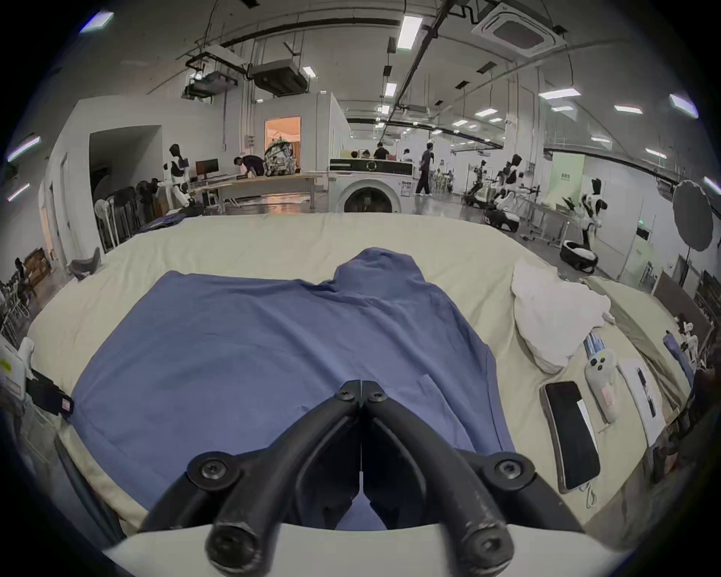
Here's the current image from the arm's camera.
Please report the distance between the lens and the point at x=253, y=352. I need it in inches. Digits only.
10.6
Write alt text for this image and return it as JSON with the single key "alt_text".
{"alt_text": "Fisheye view from a gripper above a blue piece of clothing on a cream-covered table in a large indoor workspace"}
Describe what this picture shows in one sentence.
A black two-fingered gripper is poised over a blue garment spread on a cream-covered table, with a phone and other small items to the right and a large, bright indoor workspace with people and robots behind.
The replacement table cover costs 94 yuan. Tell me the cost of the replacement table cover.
94 yuan
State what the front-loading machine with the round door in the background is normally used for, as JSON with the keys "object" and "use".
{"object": "washing machine", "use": "washing clothes and other laundry"}
